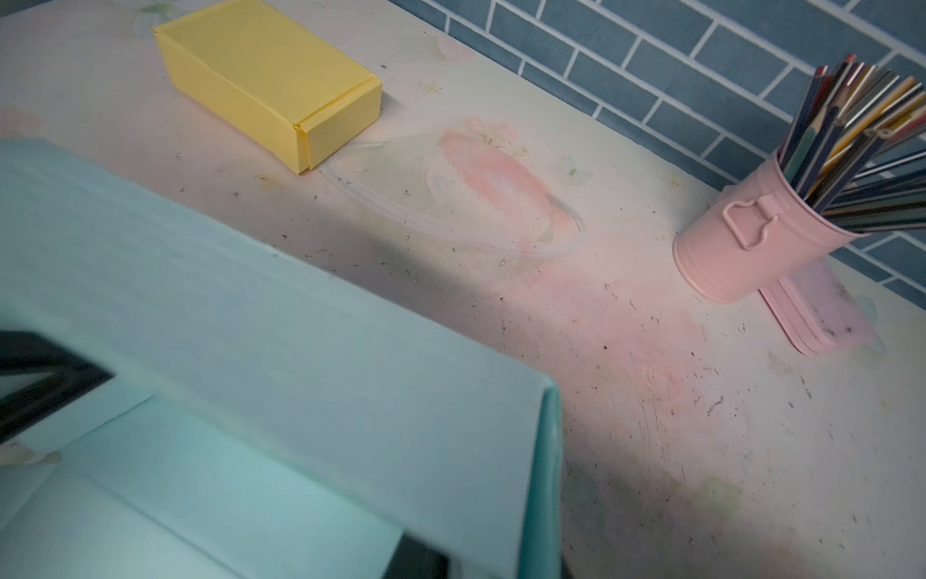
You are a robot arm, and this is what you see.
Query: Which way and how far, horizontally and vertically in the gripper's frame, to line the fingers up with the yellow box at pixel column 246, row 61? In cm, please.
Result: 18.9cm left, 13.5cm up.
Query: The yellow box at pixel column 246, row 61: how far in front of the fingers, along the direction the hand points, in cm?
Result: 27.9cm.
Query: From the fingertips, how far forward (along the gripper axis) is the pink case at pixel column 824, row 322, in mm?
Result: 229mm.
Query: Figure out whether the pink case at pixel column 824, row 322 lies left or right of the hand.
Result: Right.
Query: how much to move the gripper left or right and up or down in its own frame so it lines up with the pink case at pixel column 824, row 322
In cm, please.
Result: 37.1cm right, 8.0cm down.
